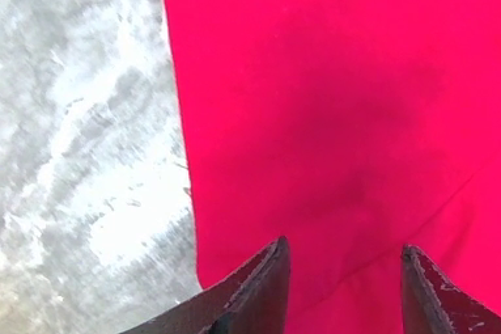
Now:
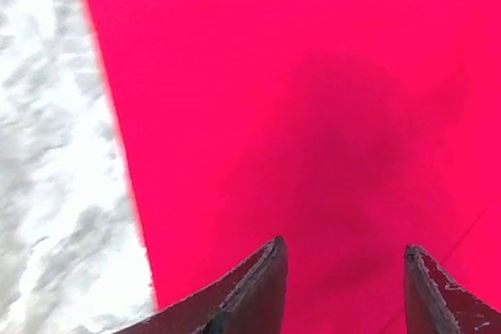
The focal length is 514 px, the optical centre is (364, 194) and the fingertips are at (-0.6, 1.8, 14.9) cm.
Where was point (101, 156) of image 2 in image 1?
[145, 18]
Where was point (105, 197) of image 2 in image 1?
[146, 62]
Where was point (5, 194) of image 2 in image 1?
[42, 48]
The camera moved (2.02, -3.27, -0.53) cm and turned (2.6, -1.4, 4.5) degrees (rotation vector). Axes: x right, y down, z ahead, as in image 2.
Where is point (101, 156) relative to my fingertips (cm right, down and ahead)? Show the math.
Match in image 1: (145, 18)
Lens distortion: small
With the camera's turn undone = (145, 18) rotated by (-2.6, 1.4, -4.5) degrees = (151, 62)
Parallax in y = 62 - 156 = -94 px
Pixels from centre = 62 - 194 = -132 px
Depth = (focal length × move down - pixels from centre × move ahead) / parallax = (514 × (-3.27) - (-132) × (-0.53)) / (-94) = (-1680.78 - 69.96) / (-94) = -1750.74 / (-94) = 18.6 cm
Right of the camera = (x - centre x) × depth / focal length = (101 - 364) × 18.6 / 514 = -9.5 cm
Down from the camera = (y - centre y) × depth / focal length = (156 - 194) × 18.6 / 514 = -1.4 cm
From the fingertips = (right, down, depth) - fingertips = (-9.5, -1.4, 18.6) - (-0.6, 1.8, 14.9) = (-8.9, -3.2, 3.7) cm
Between the fingers? no
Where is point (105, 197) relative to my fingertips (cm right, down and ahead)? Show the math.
Match in image 1: (146, 62)
Lens distortion: small
With the camera's turn undone = (146, 62) rotated by (-2.6, 1.4, -4.5) degrees = (154, 104)
Parallax in y = 104 - 197 = -93 px
Pixels from centre = 104 - 194 = -90 px
Depth = (focal length × move down - pixels from centre × move ahead) / parallax = (514 × (-3.27) - (-90) × (-0.53)) / (-93) = (-1680.78 - 47.7) / (-93) = -1728.48 / (-93) = 18.6 cm
Right of the camera = (x - centre x) × depth / focal length = (105 - 364) × 18.6 / 514 = -9.4 cm
Down from the camera = (y - centre y) × depth / focal length = (197 - 194) × 18.6 / 514 = 0.1 cm
From the fingertips = (right, down, depth) - fingertips = (-9.4, 0.1, 18.6) - (-0.6, 1.8, 14.9) = (-8.8, -1.7, 3.7) cm
Between the fingers? no
